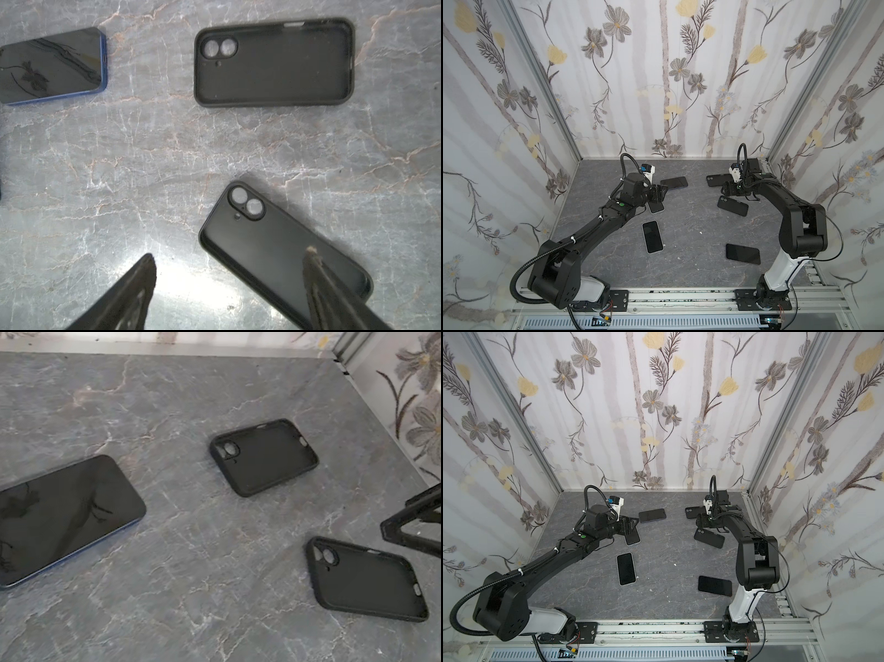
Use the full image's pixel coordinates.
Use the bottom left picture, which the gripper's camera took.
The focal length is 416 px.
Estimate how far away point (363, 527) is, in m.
0.504
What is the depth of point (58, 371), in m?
0.438
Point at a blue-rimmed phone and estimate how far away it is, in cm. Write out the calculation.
Pixel: (51, 520)
Edges: (31, 476), (70, 556)
Span in the image = sqrt((70 - 31)^2 + (556 - 476)^2) = 89 px
True span ≈ 7.3 cm
Depth = focal length * true span / span in the image = 416 * 7.3 / 89 = 34.1 cm
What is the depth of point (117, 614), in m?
0.325
